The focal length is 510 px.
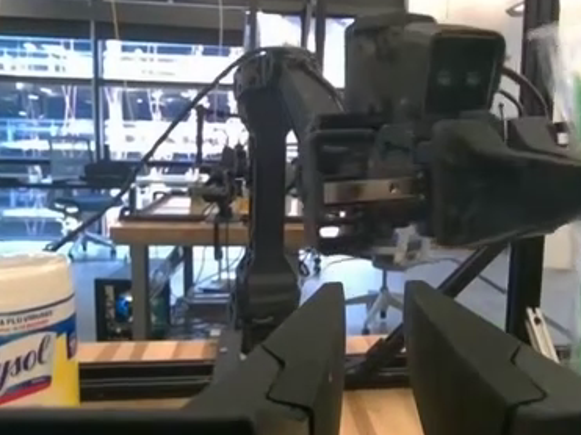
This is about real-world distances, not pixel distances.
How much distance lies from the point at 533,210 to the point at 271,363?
16.6cm

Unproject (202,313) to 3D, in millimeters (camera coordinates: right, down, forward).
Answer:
(-453, 504, 2719)

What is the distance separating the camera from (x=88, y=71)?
4.232m

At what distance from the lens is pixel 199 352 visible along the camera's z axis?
0.775 meters

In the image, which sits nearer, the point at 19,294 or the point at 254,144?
the point at 19,294

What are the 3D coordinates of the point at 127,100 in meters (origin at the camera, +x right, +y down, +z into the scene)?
(-1.327, -0.961, 4.260)

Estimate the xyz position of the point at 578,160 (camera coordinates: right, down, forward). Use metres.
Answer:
(0.109, -0.022, 0.183)

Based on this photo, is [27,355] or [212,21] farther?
[212,21]

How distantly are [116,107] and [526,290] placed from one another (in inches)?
162.36

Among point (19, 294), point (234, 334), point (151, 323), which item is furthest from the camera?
point (151, 323)

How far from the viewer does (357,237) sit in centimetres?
23.7

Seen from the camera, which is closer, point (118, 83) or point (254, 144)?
point (254, 144)

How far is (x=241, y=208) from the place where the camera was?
6.679 feet

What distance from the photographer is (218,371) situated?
0.685 metres

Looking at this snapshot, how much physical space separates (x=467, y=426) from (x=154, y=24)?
457.0 centimetres

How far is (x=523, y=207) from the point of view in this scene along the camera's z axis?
0.202 metres

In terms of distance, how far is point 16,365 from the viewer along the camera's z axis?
45.6 cm

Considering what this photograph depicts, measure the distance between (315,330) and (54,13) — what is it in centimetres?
478.9

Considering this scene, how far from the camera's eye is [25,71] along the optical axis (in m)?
4.225

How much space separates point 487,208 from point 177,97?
14.046ft

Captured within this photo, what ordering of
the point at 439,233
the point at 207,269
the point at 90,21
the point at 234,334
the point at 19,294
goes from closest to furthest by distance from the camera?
1. the point at 439,233
2. the point at 19,294
3. the point at 234,334
4. the point at 207,269
5. the point at 90,21

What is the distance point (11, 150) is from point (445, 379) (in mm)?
4807

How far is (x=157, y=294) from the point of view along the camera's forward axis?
246.7 cm
